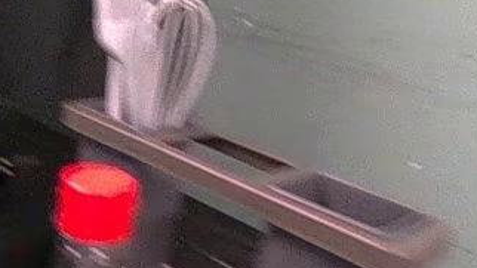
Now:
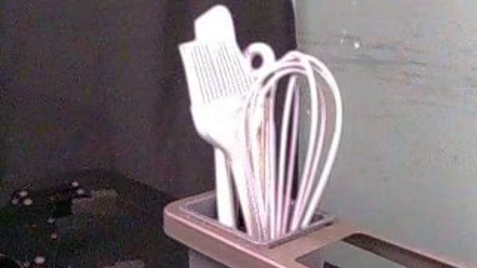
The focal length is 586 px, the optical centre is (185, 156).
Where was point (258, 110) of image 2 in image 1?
[152, 30]
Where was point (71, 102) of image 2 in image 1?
out of view
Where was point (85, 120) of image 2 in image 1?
out of view
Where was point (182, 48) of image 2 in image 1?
out of view
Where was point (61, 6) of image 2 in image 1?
out of view
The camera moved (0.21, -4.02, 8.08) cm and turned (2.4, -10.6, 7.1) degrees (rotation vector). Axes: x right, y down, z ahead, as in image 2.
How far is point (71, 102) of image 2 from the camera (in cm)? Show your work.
Match in image 1: out of view, so can't triangulate
Depth ≈ 85.5 cm
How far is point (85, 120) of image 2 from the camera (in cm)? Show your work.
Match in image 1: out of view, so can't triangulate
Depth ≈ 87.3 cm
